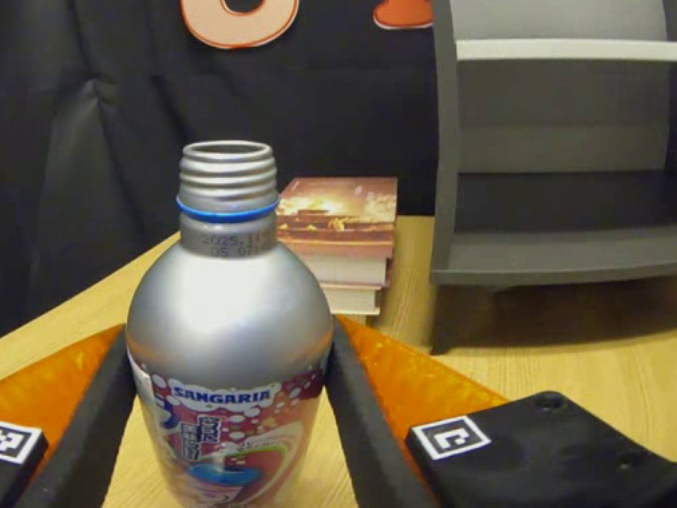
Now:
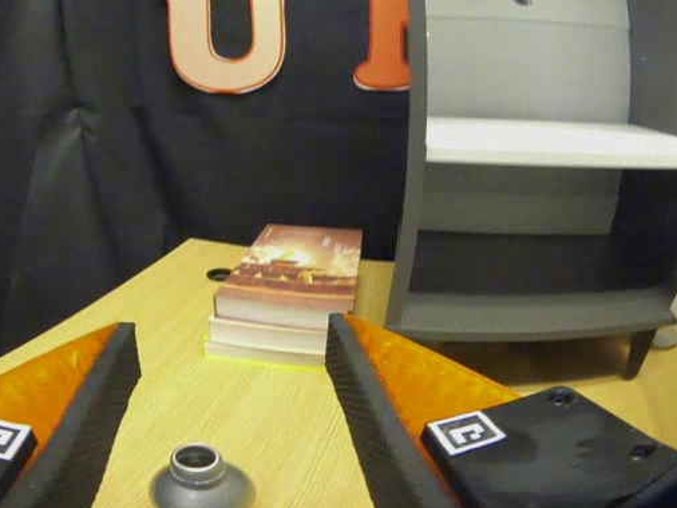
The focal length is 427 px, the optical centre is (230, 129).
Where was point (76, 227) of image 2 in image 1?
[101, 202]
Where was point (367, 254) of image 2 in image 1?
[404, 204]
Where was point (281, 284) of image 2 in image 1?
[310, 233]
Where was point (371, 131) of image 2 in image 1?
[396, 74]
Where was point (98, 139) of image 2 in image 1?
[116, 109]
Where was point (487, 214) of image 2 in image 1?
[530, 151]
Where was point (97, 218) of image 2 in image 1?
[122, 191]
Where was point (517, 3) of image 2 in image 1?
out of view
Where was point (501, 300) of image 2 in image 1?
[556, 237]
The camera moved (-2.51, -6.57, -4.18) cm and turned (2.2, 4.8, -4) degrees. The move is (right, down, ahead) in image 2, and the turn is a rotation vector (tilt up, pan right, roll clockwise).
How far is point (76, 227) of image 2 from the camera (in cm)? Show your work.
In image 1: (101, 202)
Lens distortion: too large to triangulate
Estimated depth ≈ 96.3 cm
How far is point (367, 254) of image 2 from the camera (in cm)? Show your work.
In image 1: (404, 204)
Lens distortion: too large to triangulate
Estimated depth ≈ 80.6 cm
